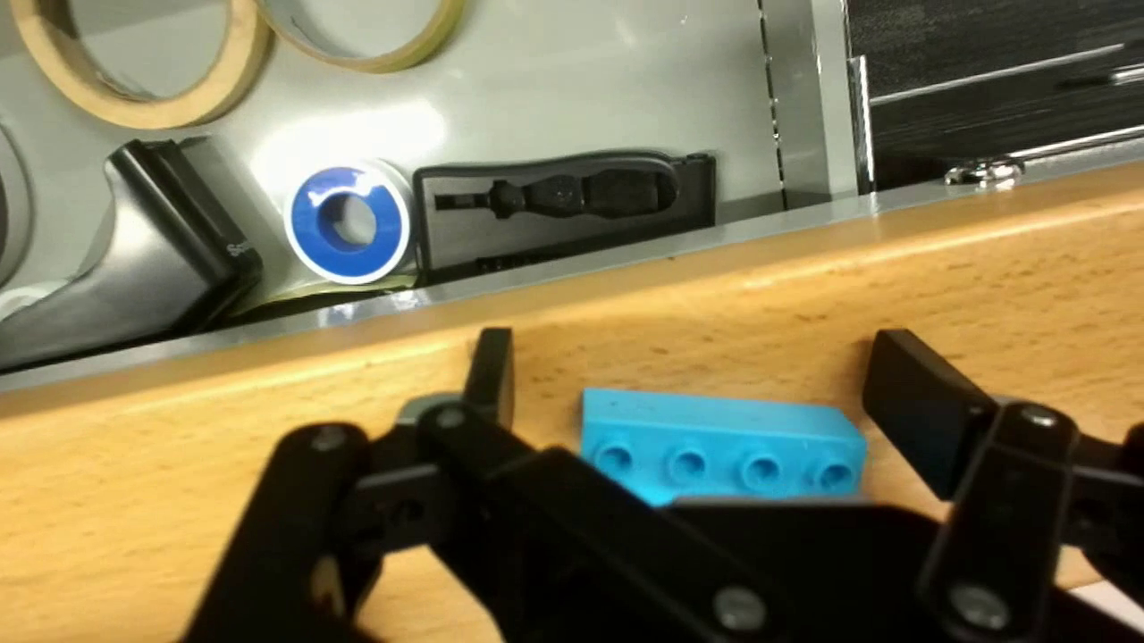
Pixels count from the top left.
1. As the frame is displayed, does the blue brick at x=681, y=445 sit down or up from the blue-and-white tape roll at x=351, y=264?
down
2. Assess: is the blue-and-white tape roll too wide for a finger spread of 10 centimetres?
nope
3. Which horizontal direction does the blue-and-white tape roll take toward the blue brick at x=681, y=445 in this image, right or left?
right
